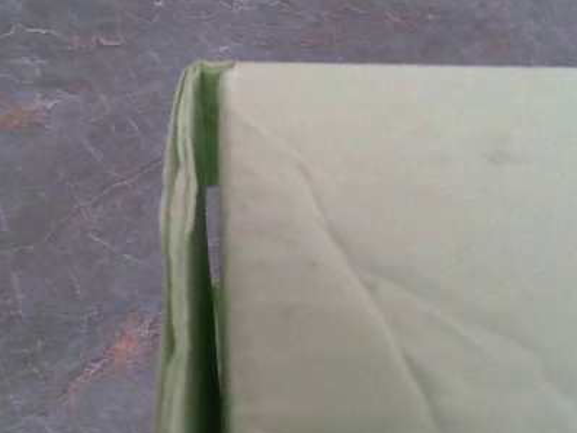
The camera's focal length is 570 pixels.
Measured from the camera, pixel (32, 253) is 7.7 inches away.
The estimated depth of pixel (420, 374) from the camera is 1.5 inches.
Depth-wise, of pixel (500, 156) and pixel (144, 180), the nearer is pixel (500, 156).
The distance between the lens and pixel (109, 255) is 8.3 inches.
From the lens, pixel (480, 93) is about 2.1 inches away.
Relative to the camera, pixel (276, 22) sits at a depth of 13.1 inches.
